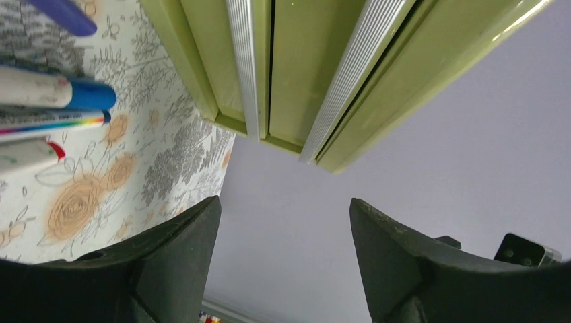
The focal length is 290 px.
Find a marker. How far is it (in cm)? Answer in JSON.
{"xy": [30, 89], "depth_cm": 11.1}
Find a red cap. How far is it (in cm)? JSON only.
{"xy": [56, 147], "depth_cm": 14.0}
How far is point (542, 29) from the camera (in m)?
0.440
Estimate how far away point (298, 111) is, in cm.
25.1
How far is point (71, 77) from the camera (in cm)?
13.5
